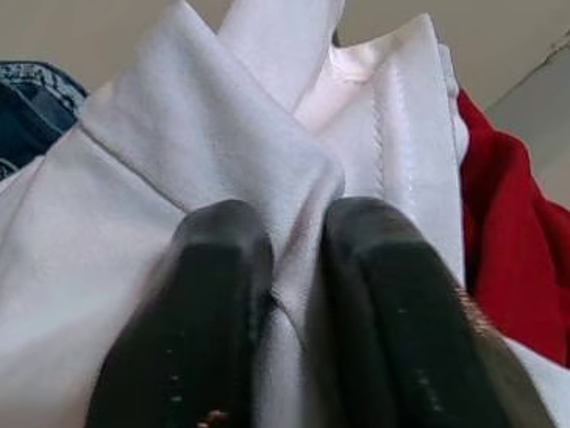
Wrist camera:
The 3D distance between point (302, 327) and the white garment at (205, 194) comes to 0.03 metres.
In camera coordinates, the white garment at (205, 194) has a depth of 0.11 metres.
The distance separating point (44, 125) and point (172, 274) is roughly 0.22 metres.
The photo places point (361, 121) at a depth of 0.13 metres.
The camera sees point (242, 69) at a depth of 0.12 metres.
The distance separating point (361, 121) and point (55, 319) is roughly 0.07 metres.
Seen from the camera, point (311, 138) lies at a depth of 0.11 metres.
Of point (44, 125) and point (55, 319), the one sitting further away is point (44, 125).
